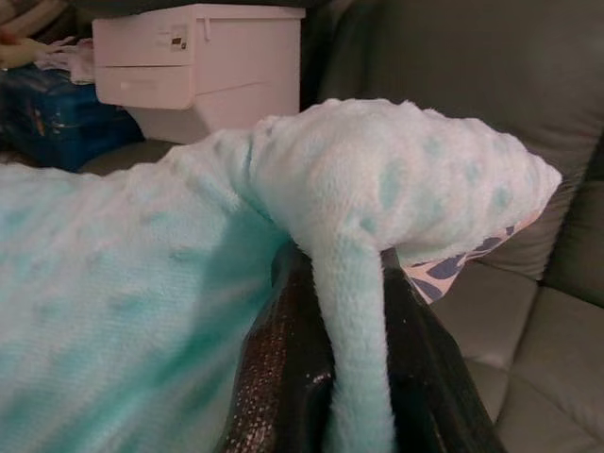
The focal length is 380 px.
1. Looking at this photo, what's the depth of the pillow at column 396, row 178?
77 mm
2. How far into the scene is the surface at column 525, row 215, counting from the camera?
122 mm
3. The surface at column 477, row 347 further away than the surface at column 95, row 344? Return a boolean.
true
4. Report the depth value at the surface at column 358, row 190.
70 mm
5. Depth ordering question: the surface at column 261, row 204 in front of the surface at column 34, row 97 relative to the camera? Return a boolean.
true
